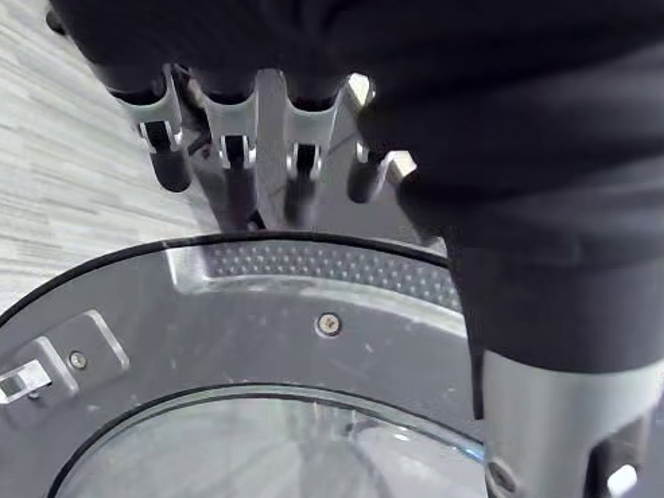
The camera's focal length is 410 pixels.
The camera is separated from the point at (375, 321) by 0.140 m.
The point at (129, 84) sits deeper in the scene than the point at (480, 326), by 0.029 m.
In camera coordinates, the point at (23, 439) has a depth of 0.156 m.
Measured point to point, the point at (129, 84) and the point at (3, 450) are 0.157 m apart.
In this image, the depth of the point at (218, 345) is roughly 0.147 m.
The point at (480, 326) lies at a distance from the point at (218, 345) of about 0.103 m.
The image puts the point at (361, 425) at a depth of 0.151 m.
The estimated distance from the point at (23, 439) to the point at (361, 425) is 0.134 m.
